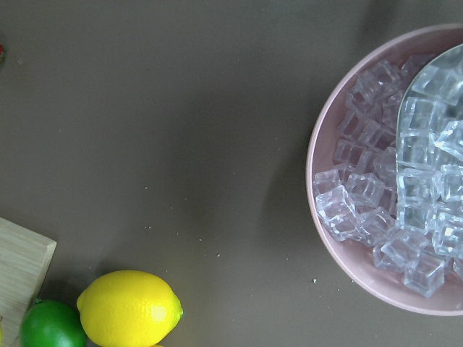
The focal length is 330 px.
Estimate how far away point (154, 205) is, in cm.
33.5
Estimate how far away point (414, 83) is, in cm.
23.5
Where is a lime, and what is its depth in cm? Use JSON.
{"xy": [51, 324], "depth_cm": 30.1}
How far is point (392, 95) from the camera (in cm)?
26.2
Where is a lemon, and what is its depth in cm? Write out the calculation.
Location: (129, 309)
Edge pixels: (77, 308), (181, 308)
Apparent span = 181 - 77 = 104 px
Physical span ≈ 9.0 cm
Distance = focal length × physical span / apparent span = 330 × 9.0 / 104 = 28.6 cm
